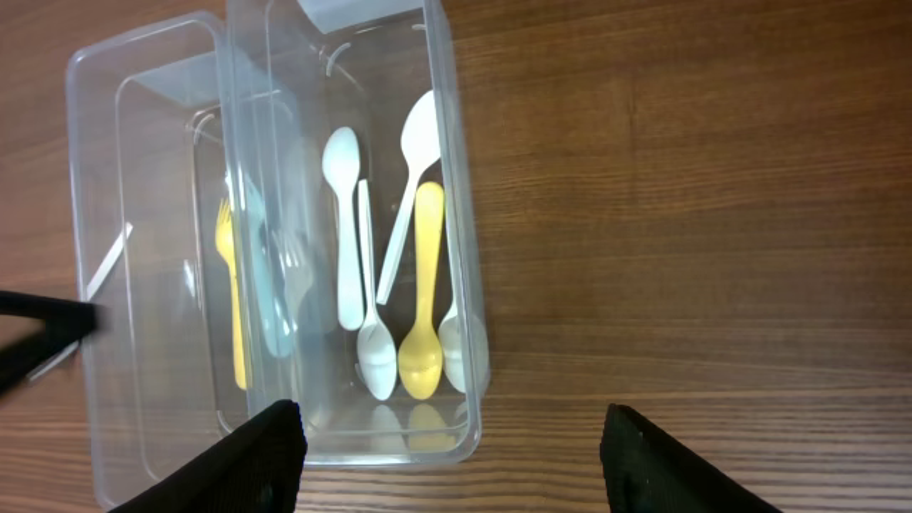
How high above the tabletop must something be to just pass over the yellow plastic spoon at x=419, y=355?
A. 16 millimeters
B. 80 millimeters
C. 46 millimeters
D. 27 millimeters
A
